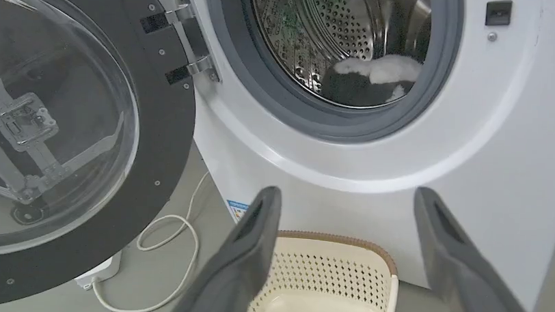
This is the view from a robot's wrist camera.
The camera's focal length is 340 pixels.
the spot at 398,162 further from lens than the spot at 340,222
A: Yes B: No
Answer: B
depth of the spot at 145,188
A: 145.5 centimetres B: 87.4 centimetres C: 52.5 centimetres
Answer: C
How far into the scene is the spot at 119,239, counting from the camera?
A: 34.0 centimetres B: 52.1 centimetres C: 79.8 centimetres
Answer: B
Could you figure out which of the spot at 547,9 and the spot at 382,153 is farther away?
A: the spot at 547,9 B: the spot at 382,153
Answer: B
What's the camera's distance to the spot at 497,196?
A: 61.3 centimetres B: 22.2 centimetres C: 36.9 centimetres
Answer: C
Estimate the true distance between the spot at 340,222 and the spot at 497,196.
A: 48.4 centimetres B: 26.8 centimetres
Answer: B
